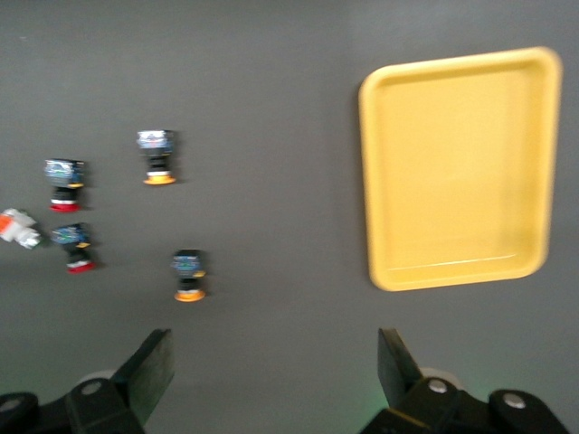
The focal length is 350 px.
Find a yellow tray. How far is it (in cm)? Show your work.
Position in the image: (459, 131)
Edges: (458, 58), (472, 282)
Span in the image = sqrt((472 - 458)**2 + (282 - 58)**2) = 224 px
Actual span ~ 33.4 cm
Distance = focal length * actual span / span in the image = 350 * 33.4 / 224 = 52.2 cm
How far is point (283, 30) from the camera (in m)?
0.475
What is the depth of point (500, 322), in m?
0.598
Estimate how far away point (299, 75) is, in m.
0.491
